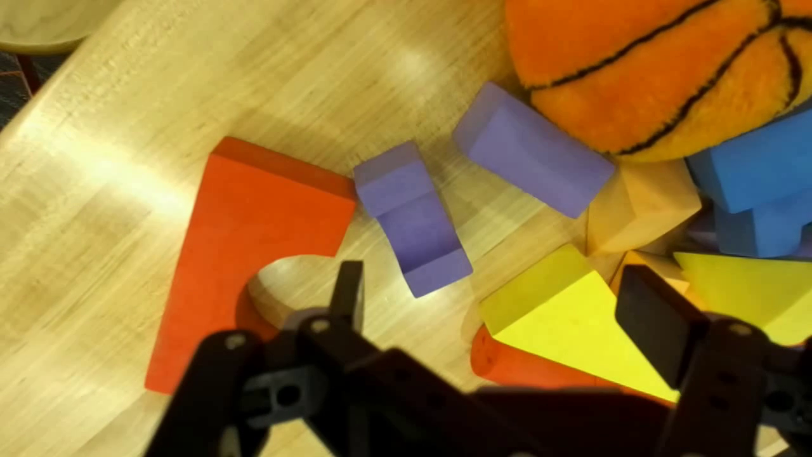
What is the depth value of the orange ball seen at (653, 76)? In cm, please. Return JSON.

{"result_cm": 17.1}

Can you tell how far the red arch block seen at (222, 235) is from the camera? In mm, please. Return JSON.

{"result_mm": 236}

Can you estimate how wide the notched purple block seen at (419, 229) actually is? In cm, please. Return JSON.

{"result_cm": 3.6}

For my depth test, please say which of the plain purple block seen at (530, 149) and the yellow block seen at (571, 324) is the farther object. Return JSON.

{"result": "yellow block"}

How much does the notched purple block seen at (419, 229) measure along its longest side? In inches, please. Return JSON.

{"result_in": 3.2}

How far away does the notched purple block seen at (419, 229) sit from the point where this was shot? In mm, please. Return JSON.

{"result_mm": 263}

